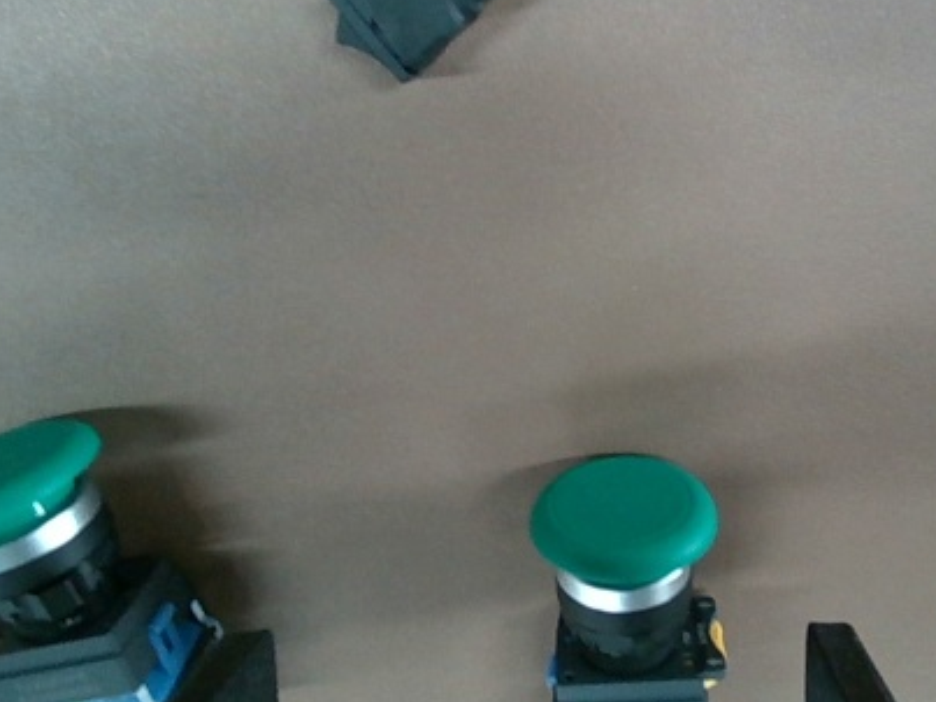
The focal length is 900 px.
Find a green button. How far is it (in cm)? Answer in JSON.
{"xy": [623, 519], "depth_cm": 18.2}
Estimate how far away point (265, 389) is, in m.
0.20
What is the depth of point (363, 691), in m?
0.22
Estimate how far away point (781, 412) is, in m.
0.20
